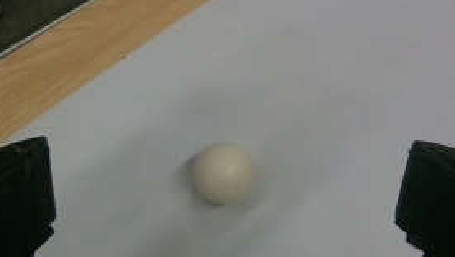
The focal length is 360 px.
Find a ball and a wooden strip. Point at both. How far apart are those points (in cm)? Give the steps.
Ball: at (222, 173), depth ≈ 21.9 cm
Wooden strip: at (33, 81), depth ≈ 32.8 cm
Difference across the image ≈ 18.1 cm
Depth difference = 32.8 - 21.9 = 10.9 cm
Distance = √(difference across the image² + depth difference²) = √(18.1² + 10.9²) = 21.1 cm
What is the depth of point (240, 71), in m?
0.29
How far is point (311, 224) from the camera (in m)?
0.24
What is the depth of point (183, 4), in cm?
35.8
